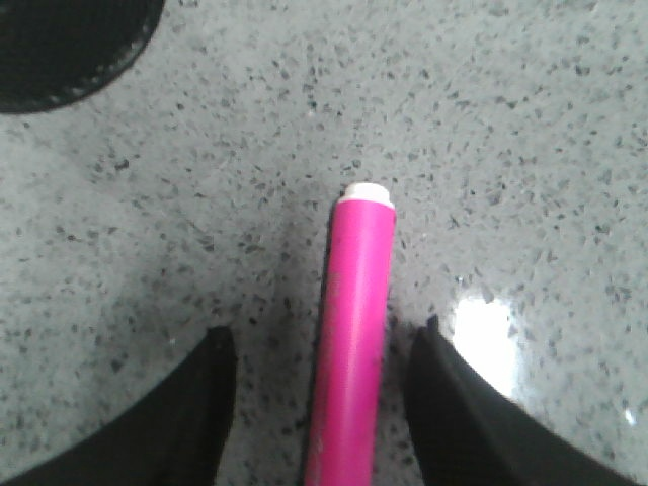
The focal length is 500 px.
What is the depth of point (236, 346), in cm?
13.5
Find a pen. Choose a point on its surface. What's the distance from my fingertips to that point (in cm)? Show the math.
Where the fingertips would meet: pixel (322, 364), depth: about 11.6 cm
Pen: pixel (354, 344), depth: about 12.0 cm
Forward = object depth - fingertip depth = 12.0 - 11.6 = 0.4 cm
Right of the fingertips: about 0.8 cm
Down from the fingertips: about -0.4 cm
Distance = sqrt(forward^2 + right^2 + down^2) = sqrt(0.4^2 + 0.8^2 + (-0.4)^2) = 1.0 cm
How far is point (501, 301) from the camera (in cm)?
13.3
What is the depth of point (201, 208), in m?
0.145
